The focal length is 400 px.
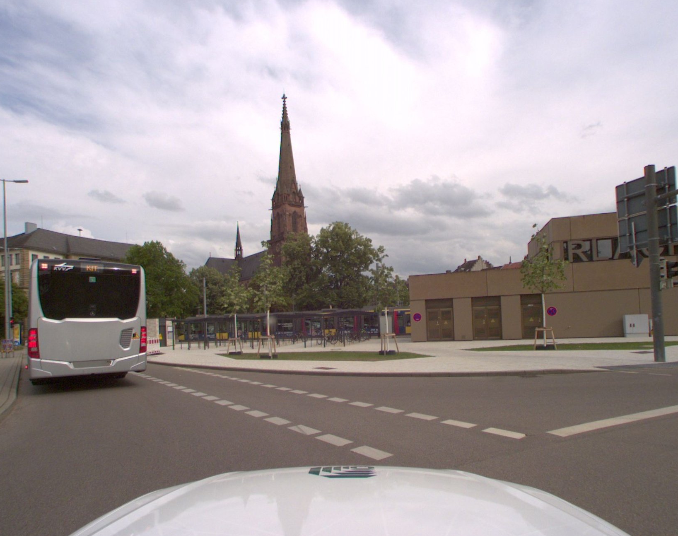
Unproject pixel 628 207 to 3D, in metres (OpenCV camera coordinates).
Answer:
(9.93, -1.99, 14.20)

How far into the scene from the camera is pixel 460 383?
355 inches

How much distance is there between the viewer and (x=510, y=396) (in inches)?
285

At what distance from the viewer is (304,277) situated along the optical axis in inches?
2986

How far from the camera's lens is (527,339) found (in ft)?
80.7

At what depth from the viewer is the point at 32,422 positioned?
6228 mm

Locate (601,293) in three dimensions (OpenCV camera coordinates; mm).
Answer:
(15907, 1575, 24466)

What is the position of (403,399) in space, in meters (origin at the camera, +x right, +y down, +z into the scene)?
(1.18, 2.40, 7.19)

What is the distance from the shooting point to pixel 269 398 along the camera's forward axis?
780cm

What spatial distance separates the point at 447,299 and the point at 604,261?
31.1ft

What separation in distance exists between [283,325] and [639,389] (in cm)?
3408

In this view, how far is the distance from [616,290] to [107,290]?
87.4ft

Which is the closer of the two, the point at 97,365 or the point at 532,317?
the point at 97,365

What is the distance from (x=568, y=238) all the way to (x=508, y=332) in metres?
6.78

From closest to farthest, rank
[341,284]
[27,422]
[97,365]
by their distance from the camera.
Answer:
[27,422] < [97,365] < [341,284]

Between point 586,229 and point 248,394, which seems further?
point 586,229

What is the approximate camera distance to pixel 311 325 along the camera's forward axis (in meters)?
38.5

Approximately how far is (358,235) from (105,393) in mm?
67440

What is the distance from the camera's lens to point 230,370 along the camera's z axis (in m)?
14.1

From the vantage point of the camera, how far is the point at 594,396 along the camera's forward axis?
23.2 ft

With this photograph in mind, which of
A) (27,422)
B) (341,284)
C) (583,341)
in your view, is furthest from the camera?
(341,284)

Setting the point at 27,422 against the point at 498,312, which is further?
the point at 498,312

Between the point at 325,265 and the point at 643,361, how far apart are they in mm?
63464
